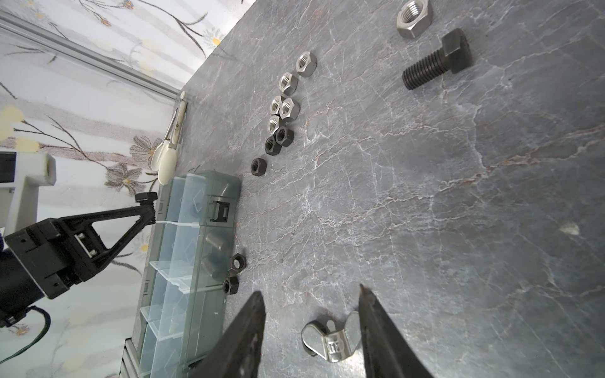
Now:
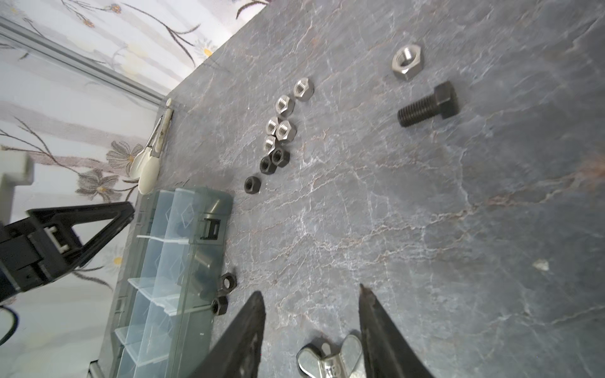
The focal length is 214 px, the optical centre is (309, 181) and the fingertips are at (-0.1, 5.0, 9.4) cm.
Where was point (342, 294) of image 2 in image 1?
[346, 271]
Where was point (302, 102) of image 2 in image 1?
[305, 77]
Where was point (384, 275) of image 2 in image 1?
[390, 249]
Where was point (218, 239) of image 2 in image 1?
[228, 222]
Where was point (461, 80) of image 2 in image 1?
[475, 29]
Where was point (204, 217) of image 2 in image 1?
[213, 200]
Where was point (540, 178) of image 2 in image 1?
[570, 129]
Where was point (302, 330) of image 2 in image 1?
[307, 307]
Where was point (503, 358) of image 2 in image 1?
[522, 335]
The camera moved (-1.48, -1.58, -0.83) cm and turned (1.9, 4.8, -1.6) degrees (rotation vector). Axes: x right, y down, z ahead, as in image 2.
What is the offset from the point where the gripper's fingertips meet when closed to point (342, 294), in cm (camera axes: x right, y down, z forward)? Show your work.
In image 1: (346, 271)
Lens distortion: small
Without the rotation = (346, 271) rotated by (-1.9, -4.8, 1.6) degrees = (326, 279)
Disparity in x = 326 - 342 = -16 px
Pixels from centre = 326 - 309 = 17 px
Depth = (focal length · move right - pixels from centre · move ahead) / disparity = (214 · (-1.48) - 17 · (-0.83)) / (-16) = (-316.72 - (-14.11)) / (-16) = -302.61 / (-16) = 18.9 cm
Right of the camera ≈ 2.8 cm
Down from the camera ≈ 9.4 cm
From the fingertips = (right, down, depth) - fingertips = (2.8, 9.4, 18.9) - (-0.1, 5.0, 9.4) = (2.9, 4.4, 9.5) cm
Between the fingers? no
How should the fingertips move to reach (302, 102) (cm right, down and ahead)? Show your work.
In image 1: (305, 77)
Lens distortion: small, but non-square pixels can throw off triangulation
Estimated depth ≈ 27.6 cm
Right of the camera ≈ -1.0 cm
Down from the camera ≈ -9.6 cm
From the fingertips = (right, down, depth) - fingertips = (-1.0, -9.6, 27.6) - (-0.1, 5.0, 9.4) = (-0.9, -14.6, 18.2) cm
Between the fingers? no
